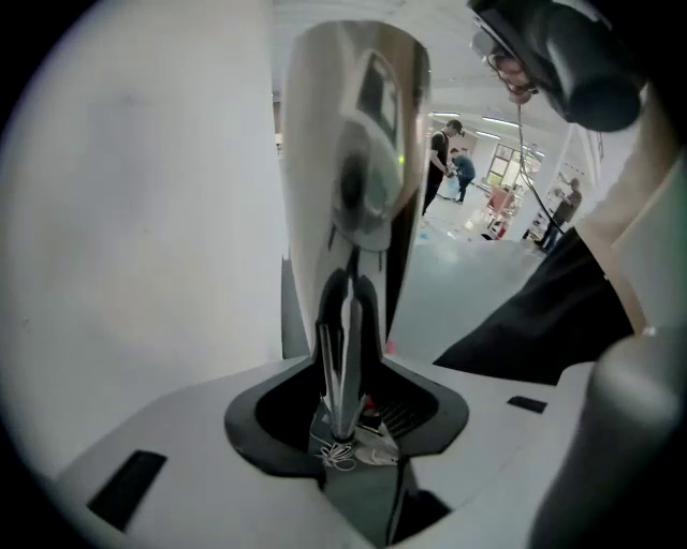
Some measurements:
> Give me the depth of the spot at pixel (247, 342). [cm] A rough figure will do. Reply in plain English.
It's 39 cm away.
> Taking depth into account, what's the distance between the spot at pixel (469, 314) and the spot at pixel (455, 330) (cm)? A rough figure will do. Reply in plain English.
It comes to 24 cm.
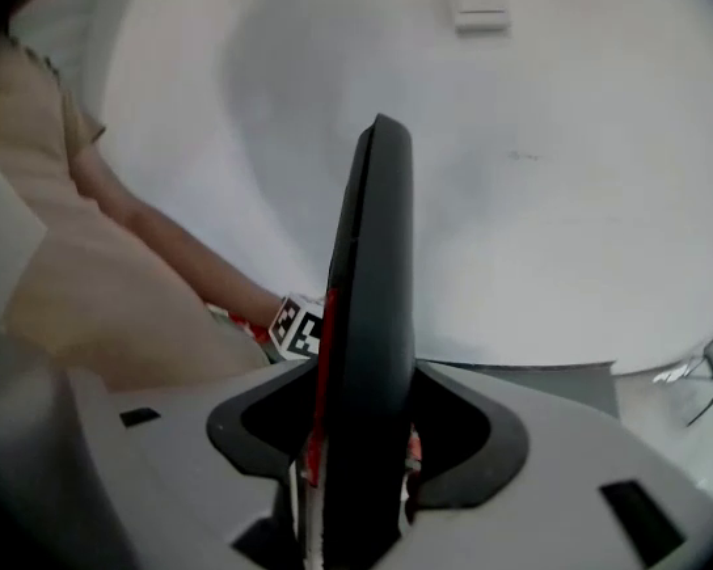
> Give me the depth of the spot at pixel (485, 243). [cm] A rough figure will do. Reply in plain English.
It's 42 cm away.
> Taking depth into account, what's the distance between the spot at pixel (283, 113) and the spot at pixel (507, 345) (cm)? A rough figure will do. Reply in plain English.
It comes to 109 cm.
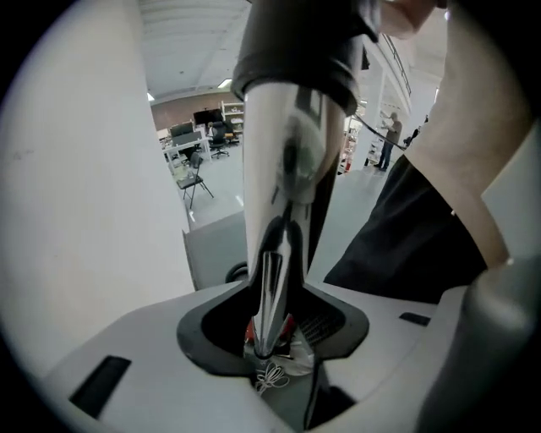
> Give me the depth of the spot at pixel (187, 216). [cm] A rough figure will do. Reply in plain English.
It's 173 cm away.
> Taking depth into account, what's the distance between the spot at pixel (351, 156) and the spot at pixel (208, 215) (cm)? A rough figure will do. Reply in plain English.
It comes to 304 cm.
